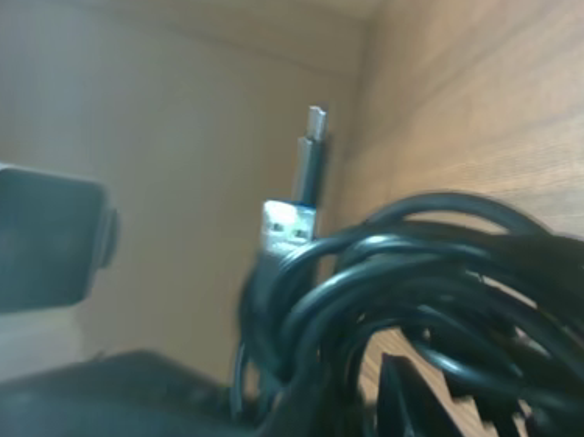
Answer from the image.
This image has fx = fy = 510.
Is the point at x=259, y=87 more remote from the camera than the point at x=362, y=195? Return JSON.
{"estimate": true}
Is the point at x=158, y=47 or the point at x=564, y=114 the nearer one? Return JSON.
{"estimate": "point at x=564, y=114"}
How far off is the point at x=362, y=195 from the point at x=158, y=47? (in mm) Return JSON.
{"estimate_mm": 442}
Between the point at x=259, y=87 and the point at x=564, y=114, how far is it? (in mm) Return JSON.
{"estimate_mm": 645}
So how much further back is the point at x=179, y=162 than the point at x=53, y=277, then? (in mm) Return JSON.
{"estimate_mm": 716}
Can you tell how far the point at x=170, y=193 is from the camera? (in mm) Return JSON.
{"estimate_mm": 878}
